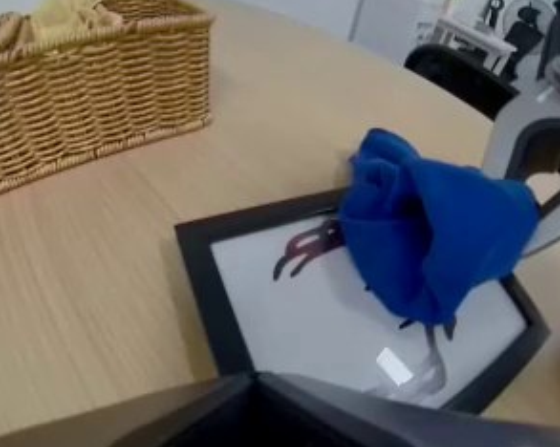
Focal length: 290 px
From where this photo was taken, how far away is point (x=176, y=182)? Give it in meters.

Roughly 0.184 m from the viewpoint.

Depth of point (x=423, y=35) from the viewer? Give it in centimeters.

Close to 119.2 cm.

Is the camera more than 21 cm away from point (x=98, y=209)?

No.

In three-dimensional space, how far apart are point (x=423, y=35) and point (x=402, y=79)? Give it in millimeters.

I get 1149 mm.

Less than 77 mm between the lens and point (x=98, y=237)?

No.

